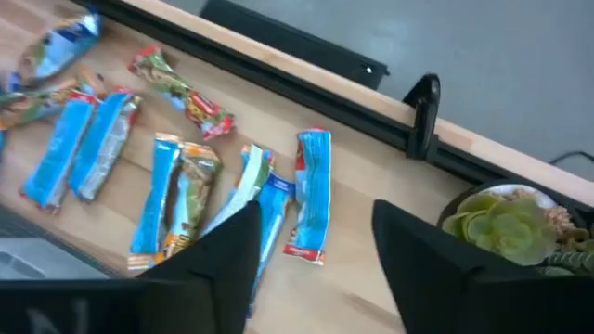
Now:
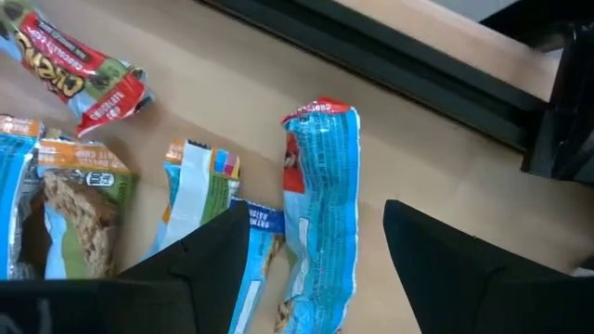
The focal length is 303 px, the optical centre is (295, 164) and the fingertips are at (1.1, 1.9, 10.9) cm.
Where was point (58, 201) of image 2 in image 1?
[188, 171]
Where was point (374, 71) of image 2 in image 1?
[337, 115]
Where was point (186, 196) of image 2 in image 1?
[249, 171]
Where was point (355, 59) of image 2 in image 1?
[327, 110]
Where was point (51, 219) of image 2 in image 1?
[181, 181]
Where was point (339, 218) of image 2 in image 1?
[321, 179]
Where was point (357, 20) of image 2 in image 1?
[330, 95]
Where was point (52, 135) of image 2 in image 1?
[189, 141]
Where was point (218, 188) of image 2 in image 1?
[264, 168]
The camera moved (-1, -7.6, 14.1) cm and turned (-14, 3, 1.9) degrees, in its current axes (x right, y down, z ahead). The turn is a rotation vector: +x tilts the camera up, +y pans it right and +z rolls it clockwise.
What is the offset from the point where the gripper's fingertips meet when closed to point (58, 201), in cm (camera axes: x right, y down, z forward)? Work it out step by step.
In image 1: (188, 171)
Lens distortion: small
With the camera's turn undone = (188, 171) rotated by (14, -3, -1.9) degrees = (166, 99)
Shift in x = 166 − 58 = 108 px
Pixels from centre = 166 − 295 = -129 px
Depth = (focal length × move right − pixels from centre × move ahead) ÷ shift = (303 × (-1) − (-129) × 14.1) ÷ 108 = (-303 − (-1818.9)) ÷ 108 = 1515.9 ÷ 108 = 14.0 cm
Right of the camera ≈ -11.1 cm
Down from the camera ≈ 1.7 cm
From the fingertips = (right, down, depth) − fingertips = (-11.1, 1.7, 14.0) − (1.1, 1.9, 10.9) = (-12.2, -0.2, 3.1) cm
Between the fingers? no
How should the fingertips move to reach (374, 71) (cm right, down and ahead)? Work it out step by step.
In image 1: (337, 115)
Lens distortion: small
With the camera's turn undone = (337, 115) rotated by (14, -3, -1.9) degrees = (320, 34)
Shift in x = 320 − 374 = -54 px
Pixels from centre = 320 − 295 = 25 px
Depth = (focal length × move right − pixels from centre × move ahead) ÷ shift = (303 × (-1) − 25 × 14.1) ÷ (-54) = (-303 − 352.5) ÷ (-54) = -655.5 ÷ (-54) = 12.1 cm
Right of the camera = (x − centre x) × depth ÷ focal length = (374 − 295) × 12.1 ÷ 303 = 3.2 cm
Down from the camera = (y − centre y) × depth ÷ focal length = (71 − 164) × 12.1 ÷ 303 = -3.7 cm
From the fingertips = (right, down, depth) − fingertips = (3.2, -3.7, 12.1) − (1.1, 1.9, 10.9) = (2.1, -5.6, 1.2) cm
Between the fingers? no
